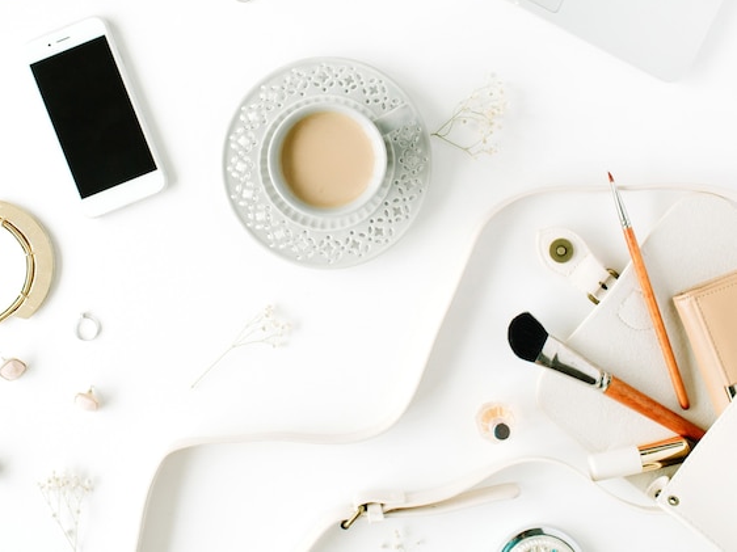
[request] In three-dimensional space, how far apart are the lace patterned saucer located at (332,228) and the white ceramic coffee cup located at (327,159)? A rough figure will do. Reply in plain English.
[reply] approx 5 cm
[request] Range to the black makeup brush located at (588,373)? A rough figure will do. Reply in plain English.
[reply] Somewhere near 81 cm.
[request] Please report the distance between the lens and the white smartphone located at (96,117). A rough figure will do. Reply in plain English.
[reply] Estimated at 85 cm.
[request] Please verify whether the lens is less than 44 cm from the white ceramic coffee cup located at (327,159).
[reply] No.
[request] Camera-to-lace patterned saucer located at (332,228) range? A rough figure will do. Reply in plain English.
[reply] About 81 cm.
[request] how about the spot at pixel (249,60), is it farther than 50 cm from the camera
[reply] Yes.
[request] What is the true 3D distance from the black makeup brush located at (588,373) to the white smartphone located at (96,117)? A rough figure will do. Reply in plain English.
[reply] Looks like 40 cm.
